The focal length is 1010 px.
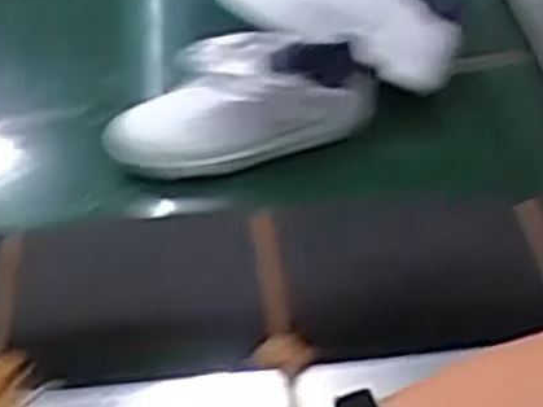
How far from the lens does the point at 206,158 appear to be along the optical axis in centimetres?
106.7

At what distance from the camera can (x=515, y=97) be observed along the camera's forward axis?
1198mm

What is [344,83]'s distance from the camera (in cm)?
106.7

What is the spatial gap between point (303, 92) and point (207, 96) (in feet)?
0.323

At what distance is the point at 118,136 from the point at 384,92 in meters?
0.295

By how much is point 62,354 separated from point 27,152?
0.319m

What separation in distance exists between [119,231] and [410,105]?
1.293 feet

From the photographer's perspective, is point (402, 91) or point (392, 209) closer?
point (392, 209)

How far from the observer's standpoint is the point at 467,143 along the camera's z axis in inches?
46.78

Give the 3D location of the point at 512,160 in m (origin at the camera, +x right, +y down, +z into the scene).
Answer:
(0.274, -0.049, 1.177)

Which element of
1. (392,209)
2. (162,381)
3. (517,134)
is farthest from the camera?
(517,134)

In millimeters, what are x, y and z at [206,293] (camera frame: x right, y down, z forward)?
(-62, 86, 959)

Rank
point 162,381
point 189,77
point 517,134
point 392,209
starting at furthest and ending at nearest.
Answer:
point 517,134, point 189,77, point 392,209, point 162,381

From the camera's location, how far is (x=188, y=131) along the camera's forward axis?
41.27 inches

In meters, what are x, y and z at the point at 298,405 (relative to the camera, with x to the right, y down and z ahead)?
(0.023, 0.170, 0.852)

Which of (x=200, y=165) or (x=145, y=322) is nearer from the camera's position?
(x=145, y=322)

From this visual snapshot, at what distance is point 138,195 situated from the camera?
1.074 metres

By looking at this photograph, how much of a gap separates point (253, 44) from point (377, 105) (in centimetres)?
15.5

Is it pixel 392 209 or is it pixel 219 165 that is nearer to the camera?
pixel 392 209

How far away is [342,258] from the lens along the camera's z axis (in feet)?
2.925

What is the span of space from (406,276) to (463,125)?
0.324m

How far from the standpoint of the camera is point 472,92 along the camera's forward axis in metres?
1.176

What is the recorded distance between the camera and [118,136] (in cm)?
103.9
